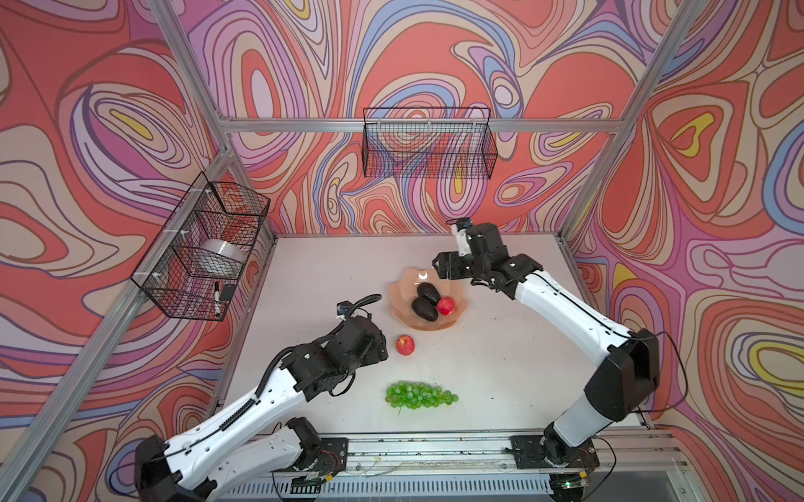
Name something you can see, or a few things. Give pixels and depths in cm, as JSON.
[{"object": "aluminium frame post", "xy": [620, 134], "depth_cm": 93.4}, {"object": "green grape bunch", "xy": [403, 394], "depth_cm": 79.6}, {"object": "silver tape roll", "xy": [233, 250], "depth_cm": 74.8}]
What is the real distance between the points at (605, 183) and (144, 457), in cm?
131.2
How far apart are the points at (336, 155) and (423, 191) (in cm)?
33.2
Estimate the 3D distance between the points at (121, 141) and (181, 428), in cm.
66.9
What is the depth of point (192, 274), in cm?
76.5
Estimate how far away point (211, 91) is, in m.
0.847
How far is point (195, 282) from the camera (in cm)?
76.4
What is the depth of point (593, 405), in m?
0.499
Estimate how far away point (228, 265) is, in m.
0.735
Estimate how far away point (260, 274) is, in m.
1.165
